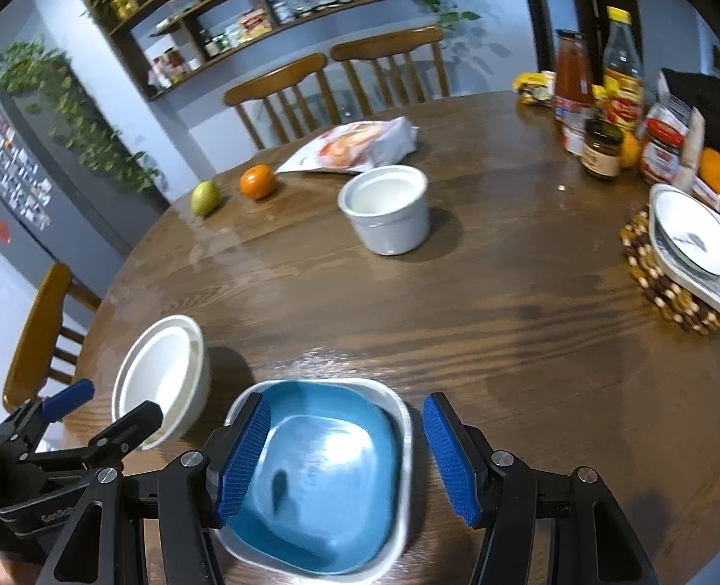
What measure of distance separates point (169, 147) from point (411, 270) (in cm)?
141.4

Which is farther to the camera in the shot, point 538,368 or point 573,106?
point 573,106

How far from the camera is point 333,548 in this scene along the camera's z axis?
0.497ft

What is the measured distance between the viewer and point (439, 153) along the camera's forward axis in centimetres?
41.6

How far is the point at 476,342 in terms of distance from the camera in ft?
0.76

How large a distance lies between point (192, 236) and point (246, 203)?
11.9 cm

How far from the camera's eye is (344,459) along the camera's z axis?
19.4 cm

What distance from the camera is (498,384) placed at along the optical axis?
205mm

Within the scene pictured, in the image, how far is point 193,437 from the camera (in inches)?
9.70

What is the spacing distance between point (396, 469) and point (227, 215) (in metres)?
0.48

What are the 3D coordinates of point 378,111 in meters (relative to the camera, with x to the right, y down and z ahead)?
(0.085, -0.785, 1.170)

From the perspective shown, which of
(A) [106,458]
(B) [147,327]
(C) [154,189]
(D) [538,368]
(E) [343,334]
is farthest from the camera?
(C) [154,189]

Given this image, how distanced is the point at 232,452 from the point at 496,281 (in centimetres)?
25.0

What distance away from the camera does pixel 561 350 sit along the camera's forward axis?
203mm

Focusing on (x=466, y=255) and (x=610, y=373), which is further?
(x=466, y=255)

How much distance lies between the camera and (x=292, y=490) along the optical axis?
0.19 meters

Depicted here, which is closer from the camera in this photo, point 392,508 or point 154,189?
point 392,508

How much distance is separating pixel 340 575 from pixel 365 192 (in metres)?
0.34

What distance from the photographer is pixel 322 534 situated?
0.16 m

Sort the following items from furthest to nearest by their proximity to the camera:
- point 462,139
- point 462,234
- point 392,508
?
1. point 462,139
2. point 462,234
3. point 392,508

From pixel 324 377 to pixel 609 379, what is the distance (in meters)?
0.24

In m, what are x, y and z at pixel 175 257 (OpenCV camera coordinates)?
(-0.326, -0.067, 0.477)

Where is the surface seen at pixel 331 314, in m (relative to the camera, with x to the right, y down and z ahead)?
(-0.027, 0.021, 0.291)
